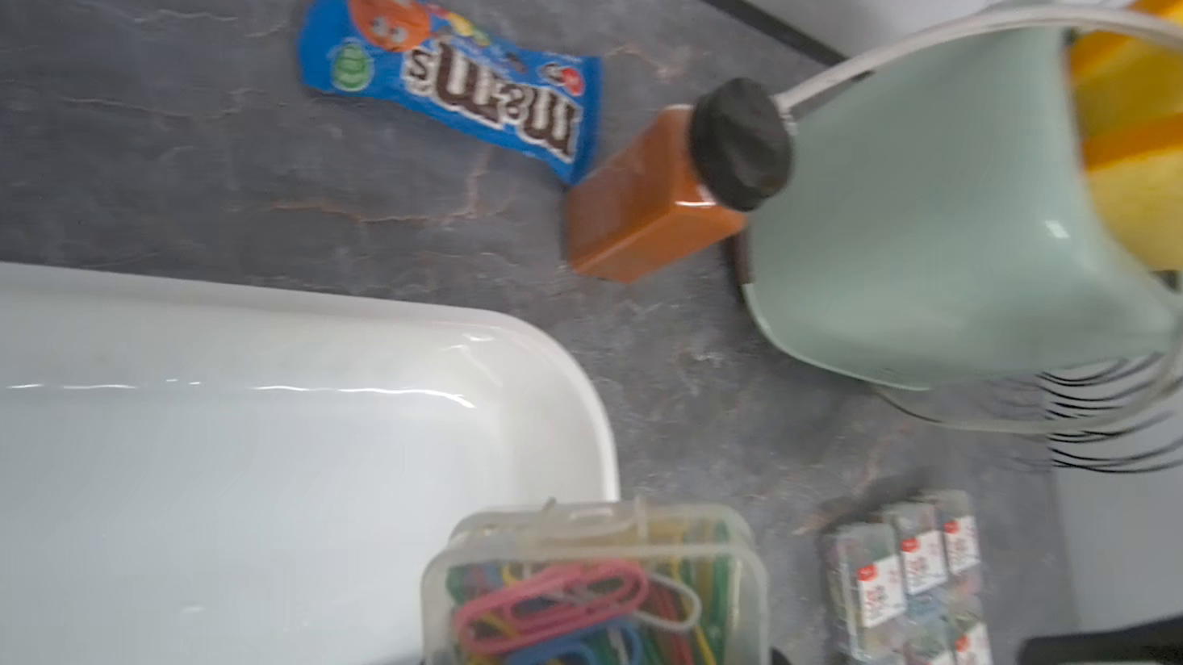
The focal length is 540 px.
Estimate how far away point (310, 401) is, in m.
0.20
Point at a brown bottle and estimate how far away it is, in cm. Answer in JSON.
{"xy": [667, 198], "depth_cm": 20.6}
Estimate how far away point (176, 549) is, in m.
0.17
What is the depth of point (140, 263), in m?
0.18
